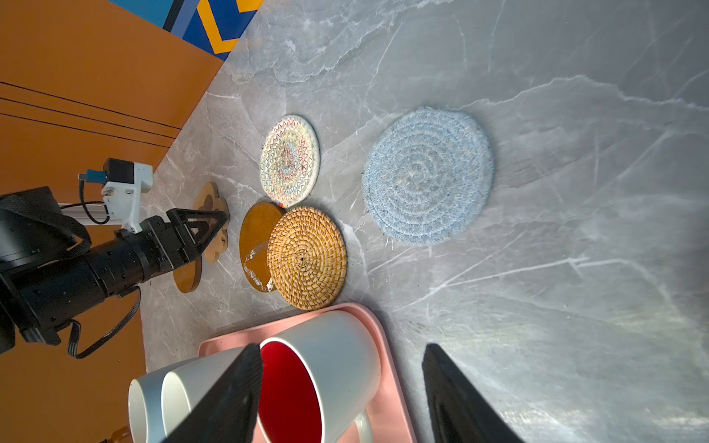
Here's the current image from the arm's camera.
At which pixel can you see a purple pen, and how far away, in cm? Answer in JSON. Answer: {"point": null, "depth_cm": null}
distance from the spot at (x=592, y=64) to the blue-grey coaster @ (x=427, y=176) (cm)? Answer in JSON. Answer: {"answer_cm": 11.2}
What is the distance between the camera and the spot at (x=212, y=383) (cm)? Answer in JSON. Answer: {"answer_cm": 25.3}
